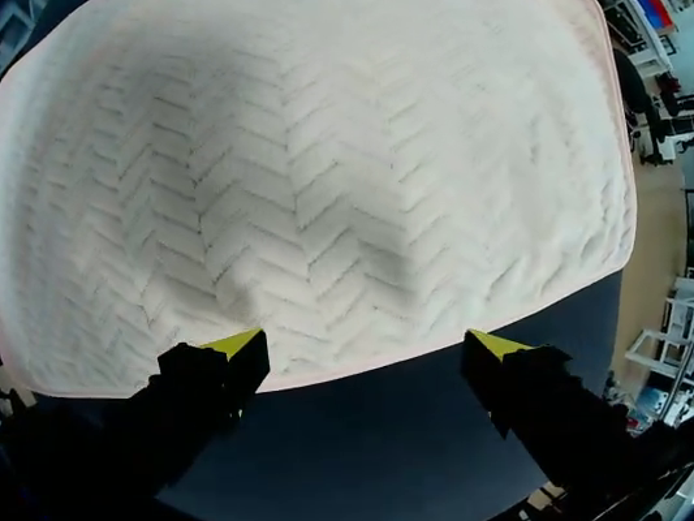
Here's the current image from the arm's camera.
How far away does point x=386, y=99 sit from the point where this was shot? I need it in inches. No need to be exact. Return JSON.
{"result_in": 5}
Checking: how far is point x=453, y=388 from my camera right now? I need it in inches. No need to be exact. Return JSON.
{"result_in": 6}
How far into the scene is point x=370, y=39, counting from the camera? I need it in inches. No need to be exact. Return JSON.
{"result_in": 5}
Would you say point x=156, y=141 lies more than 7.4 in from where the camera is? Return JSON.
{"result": false}
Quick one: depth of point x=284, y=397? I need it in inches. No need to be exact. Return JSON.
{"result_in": 6}
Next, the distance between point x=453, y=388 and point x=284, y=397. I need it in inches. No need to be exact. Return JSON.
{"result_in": 4}
